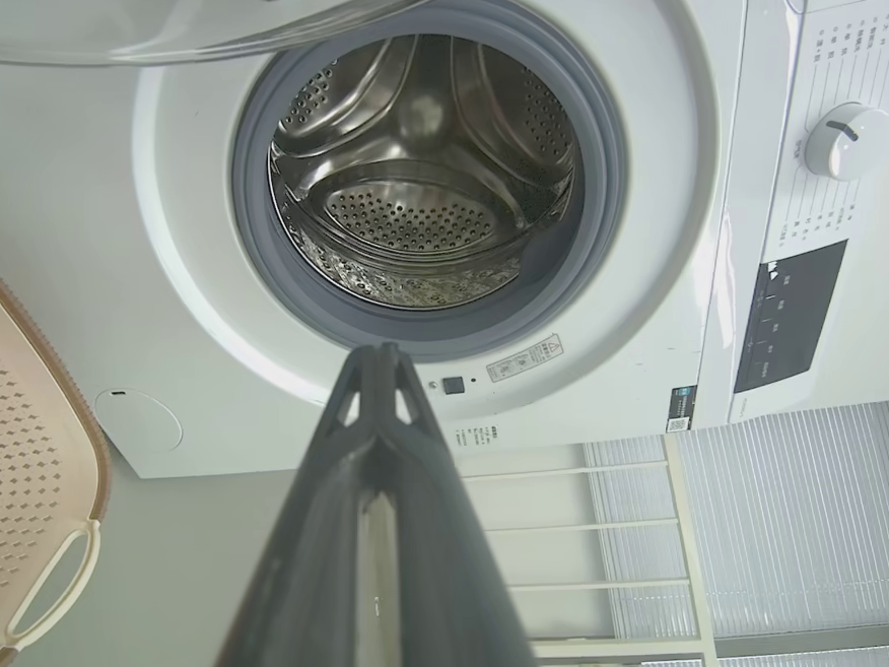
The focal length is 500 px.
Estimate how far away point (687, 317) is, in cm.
47.2
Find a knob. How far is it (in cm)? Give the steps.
Position in the image: (851, 133)
Endpoints: (838, 178), (858, 104)
Apparent size = sqrt((858 - 838)^2 + (178 - 104)^2) = 77 px
Actual size: about 5.6 cm
Distance from the camera = focal length * actual size / apparent size = 500 * 5.6 / 77 = 36.4 cm
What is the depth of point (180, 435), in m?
0.63
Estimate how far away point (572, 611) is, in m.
1.78
